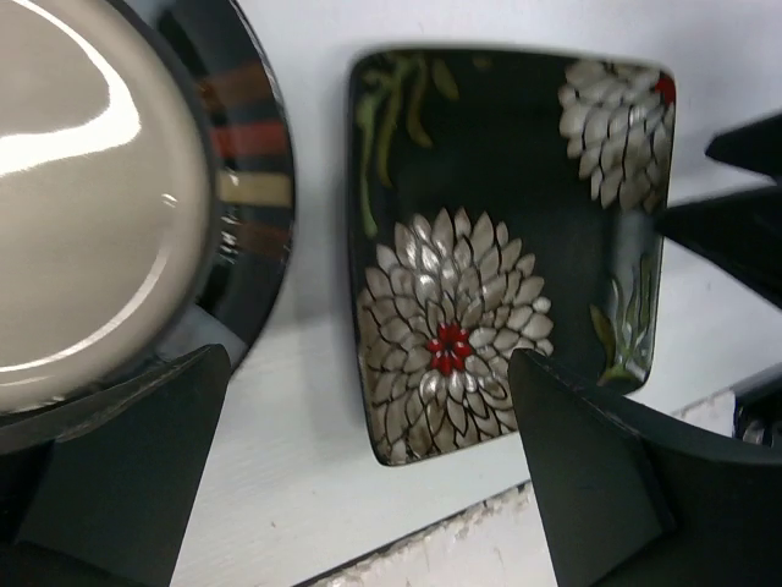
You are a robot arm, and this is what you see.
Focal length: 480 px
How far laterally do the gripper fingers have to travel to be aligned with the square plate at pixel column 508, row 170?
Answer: right: 6.7cm
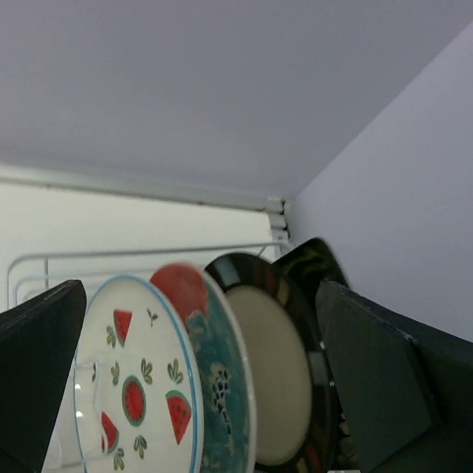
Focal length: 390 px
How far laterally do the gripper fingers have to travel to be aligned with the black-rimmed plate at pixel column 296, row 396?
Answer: right: 7.9cm
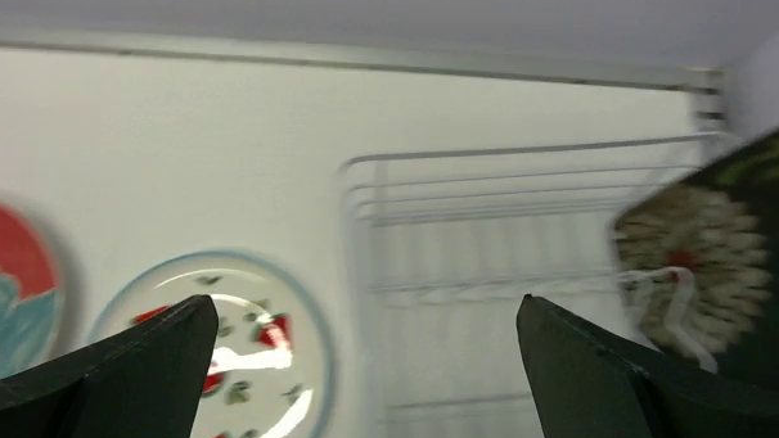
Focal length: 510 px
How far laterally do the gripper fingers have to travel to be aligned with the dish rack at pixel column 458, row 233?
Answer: right: 8.6cm
